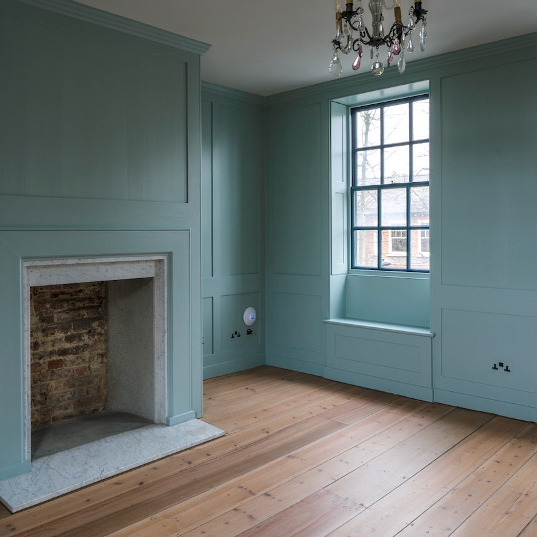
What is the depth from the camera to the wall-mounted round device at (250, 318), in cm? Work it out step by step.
Opposite edges: (250, 306), (250, 327)
Physical size across the view ≈ 21.3 cm
Apparent size = 327 - 306 = 21 px
Focal length ≈ 530 px
Depth = focal length × physical size / apparent size = 530 × 21.3 / 21 = 537.6 cm
